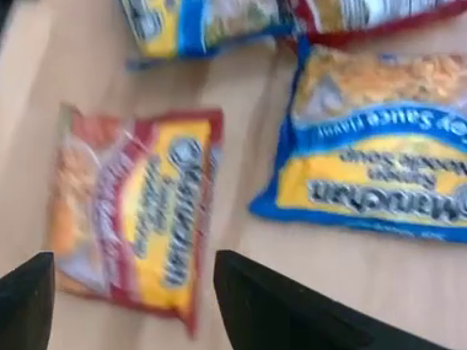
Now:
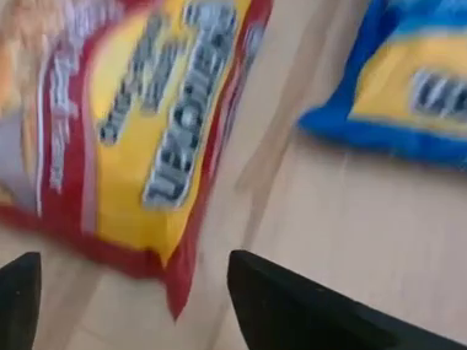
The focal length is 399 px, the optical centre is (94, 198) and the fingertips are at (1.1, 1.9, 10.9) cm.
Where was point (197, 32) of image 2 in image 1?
[177, 169]
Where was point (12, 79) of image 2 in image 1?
[75, 223]
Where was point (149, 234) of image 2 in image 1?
[170, 300]
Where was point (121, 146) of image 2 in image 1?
[147, 257]
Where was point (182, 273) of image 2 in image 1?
[192, 316]
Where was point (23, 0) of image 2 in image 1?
[67, 163]
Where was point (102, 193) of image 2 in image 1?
[141, 284]
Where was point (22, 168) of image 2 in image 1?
[94, 276]
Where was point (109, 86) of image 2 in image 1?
[133, 221]
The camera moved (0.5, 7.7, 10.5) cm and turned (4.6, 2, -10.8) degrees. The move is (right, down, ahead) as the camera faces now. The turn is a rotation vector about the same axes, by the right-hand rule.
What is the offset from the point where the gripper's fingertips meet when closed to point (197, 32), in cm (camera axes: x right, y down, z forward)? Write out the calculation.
Match in image 1: (177, 169)
Lens distortion: small
With the camera's turn undone = (177, 169) rotated by (-4.6, -2, 10.8) degrees = (163, 216)
Shift in y = 216 - 32 = 184 px
Pixels from centre = 216 - 198 = 18 px
Depth = (focal length · move down - pixels from centre · move ahead) / shift = (399 · 7.7 - 18 · 10.5) / 184 = (3072.3 - 189) / 184 = 2883.3 / 184 = 15.7 cm
Right of the camera = (x - centre x) · depth / focal length = (197 - 94) · 15.7 / 399 = 4.1 cm
Down from the camera = (y - centre y) · depth / focal length = (32 - 198) · 15.7 / 399 = -6.5 cm
Offset = (right, down, depth) - fingertips = (4.1, -6.5, 15.7) - (1.1, 1.9, 10.9) = (3.0, -8.4, 4.8) cm
If I closed now, would that point be between the fingertips? no
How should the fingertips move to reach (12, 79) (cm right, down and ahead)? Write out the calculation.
Match in image 1: (75, 223)
Lens distortion: small
With the camera's turn undone = (75, 223) rotated by (-4.6, -2, 10.8) degrees = (53, 250)
Shift in y = 250 - 79 = 171 px
Pixels from centre = 250 - 198 = 52 px
Depth = (focal length · move down - pixels from centre · move ahead) / shift = (399 · 7.7 - 52 · 10.5) / 171 = (3072.3 - 546) / 171 = 2526.3 / 171 = 14.8 cm
Right of the camera = (x - centre x) · depth / focal length = (12 - 94) · 14.8 / 399 = -3.0 cm
Down from the camera = (y - centre y) · depth / focal length = (79 - 198) · 14.8 / 399 = -4.4 cm
Offset = (right, down, depth) - fingertips = (-3.0, -4.4, 14.8) - (1.1, 1.9, 10.9) = (-4.1, -6.3, 3.9) cm
If I closed now, would that point be between the fingertips? no
